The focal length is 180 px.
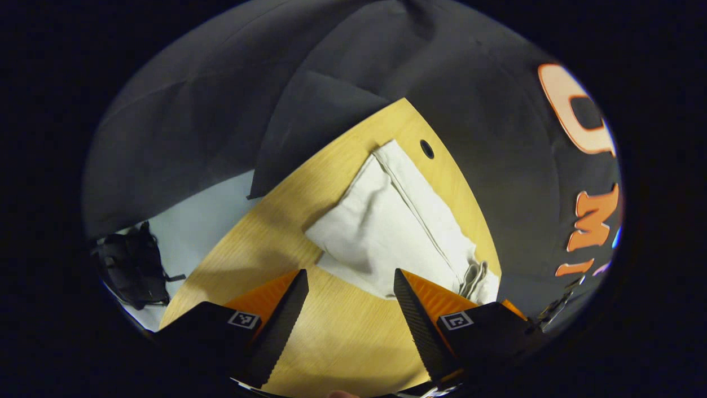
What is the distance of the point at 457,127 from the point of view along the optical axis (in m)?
0.387

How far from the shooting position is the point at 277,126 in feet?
1.328

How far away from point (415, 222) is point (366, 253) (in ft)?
0.365

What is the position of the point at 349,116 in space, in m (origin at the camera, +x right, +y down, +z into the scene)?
(-0.010, -0.260, 0.450)

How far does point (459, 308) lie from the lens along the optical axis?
0.241 ft

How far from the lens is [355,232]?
0.192 metres

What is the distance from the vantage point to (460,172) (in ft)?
1.588

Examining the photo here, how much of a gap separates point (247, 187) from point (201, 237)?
0.325 m

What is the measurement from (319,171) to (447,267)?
308mm

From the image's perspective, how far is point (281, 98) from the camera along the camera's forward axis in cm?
32.3

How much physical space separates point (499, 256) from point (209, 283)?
104.1 cm

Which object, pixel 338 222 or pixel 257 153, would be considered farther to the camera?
pixel 257 153

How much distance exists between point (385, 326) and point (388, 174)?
0.798 feet

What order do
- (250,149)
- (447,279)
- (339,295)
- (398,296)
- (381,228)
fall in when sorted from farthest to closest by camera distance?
(250,149) > (447,279) > (381,228) > (339,295) > (398,296)

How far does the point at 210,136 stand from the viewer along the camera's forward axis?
30.1 centimetres

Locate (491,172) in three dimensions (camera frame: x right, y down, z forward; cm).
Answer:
(41.4, -9.3, 42.3)

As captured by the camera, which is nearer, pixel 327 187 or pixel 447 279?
pixel 327 187

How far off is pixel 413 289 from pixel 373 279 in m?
0.094

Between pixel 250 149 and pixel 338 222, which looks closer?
pixel 338 222

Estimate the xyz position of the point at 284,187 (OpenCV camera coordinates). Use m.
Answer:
(-0.067, -0.013, 0.164)

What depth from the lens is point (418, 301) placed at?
0.091m

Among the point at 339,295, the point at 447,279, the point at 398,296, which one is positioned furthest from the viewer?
the point at 447,279

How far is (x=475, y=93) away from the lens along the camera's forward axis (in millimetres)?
285
